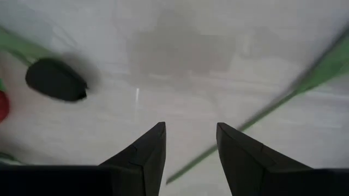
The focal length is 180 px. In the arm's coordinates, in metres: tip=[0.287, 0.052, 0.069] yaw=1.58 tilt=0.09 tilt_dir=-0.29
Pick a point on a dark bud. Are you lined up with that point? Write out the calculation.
Dark bud: at (56, 80)
Where the gripper would land: (188, 84)
Error right in the image ~ -0.110 m
Error up in the image ~ 0.016 m
Image right, in the arm's axes = (cos(yaw), sin(yaw)) = (cos(1.58), sin(1.58)) = (-0.009, 1.000)
Image up, in the arm's axes = (-sin(yaw), cos(yaw)) = (-1.000, -0.009)
Move = error right * image right + error up * image up = -0.110 * (-0.009, 1.000) + 0.016 * (-1.000, -0.009) = (-0.015, -0.110) m
New position = tip + move = (0.287, 0.052) + (-0.015, -0.110) = (0.272, -0.058) m
Distance to move = sqrt((-0.015)**2 + (-0.110)**2) = 0.111 m
Lined up (within 0.02 m)? 0.111 >= 0.02, so no
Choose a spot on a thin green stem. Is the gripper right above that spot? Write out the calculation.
Thin green stem: at (283, 100)
Where the gripper would land: (188, 84)
Error right in the image ~ 0.099 m
Error up in the image ~ -0.017 m
Image right, in the arm's axes = (cos(yaw), sin(yaw)) = (cos(1.58), sin(1.58)) = (-0.009, 1.000)
Image up, in the arm's axes = (-sin(yaw), cos(yaw)) = (-1.000, -0.009)
Move = error right * image right + error up * image up = 0.099 * (-0.009, 1.000) + (-0.017) * (-1.000, -0.009) = (0.016, 0.099) m
New position = tip + move = (0.287, 0.052) + (0.016, 0.099) = (0.303, 0.151) m
Distance to move = sqrt(0.016**2 + 0.099**2) = 0.100 m
Lined up (within 0.02 m)? 0.100 >= 0.02, so no
